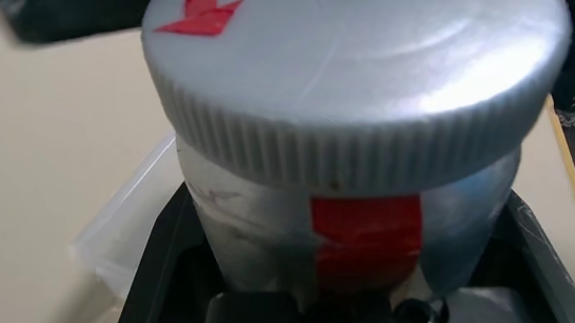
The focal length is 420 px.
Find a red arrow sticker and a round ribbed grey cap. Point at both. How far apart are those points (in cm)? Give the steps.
Red arrow sticker: pixel (207, 18), depth ≈ 6.1 cm
Round ribbed grey cap: pixel (388, 55), depth ≈ 5.3 cm
Difference across the image ≈ 2.6 cm
Depth difference = 6.1 - 5.3 = 0.8 cm
Total distance = √(difference across the image² + depth difference²) = √(2.6² + 0.8²) = 2.7 cm
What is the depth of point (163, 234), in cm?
8.4
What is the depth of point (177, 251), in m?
0.079
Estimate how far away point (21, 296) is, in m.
0.193
